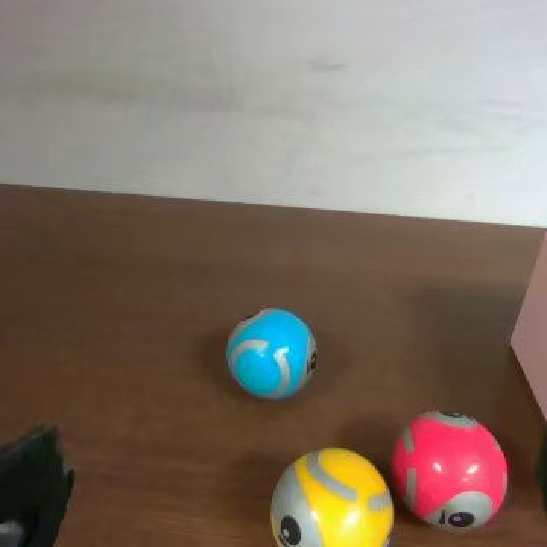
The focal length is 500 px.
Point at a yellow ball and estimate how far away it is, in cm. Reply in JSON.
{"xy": [331, 511], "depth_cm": 21.8}
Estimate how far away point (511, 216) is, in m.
0.620
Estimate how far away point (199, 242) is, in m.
0.546
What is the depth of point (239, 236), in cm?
56.6
